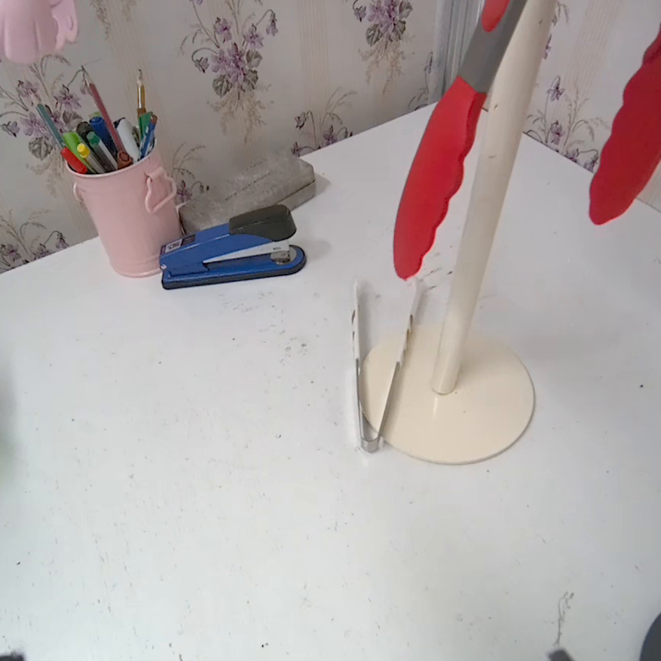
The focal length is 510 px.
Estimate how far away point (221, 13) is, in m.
0.59
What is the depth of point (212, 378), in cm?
46.9
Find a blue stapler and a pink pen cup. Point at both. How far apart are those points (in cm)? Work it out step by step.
Blue stapler: at (206, 258), depth ≈ 53.3 cm
Pink pen cup: at (126, 198), depth ≈ 50.3 cm
Difference across the image ≈ 8.9 cm
Depth difference = 53.3 − 50.3 = 3.0 cm
Distance = √(difference across the image² + depth difference²) = √(8.9² + 3.0²) = 9.4 cm
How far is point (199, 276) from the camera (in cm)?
54.1
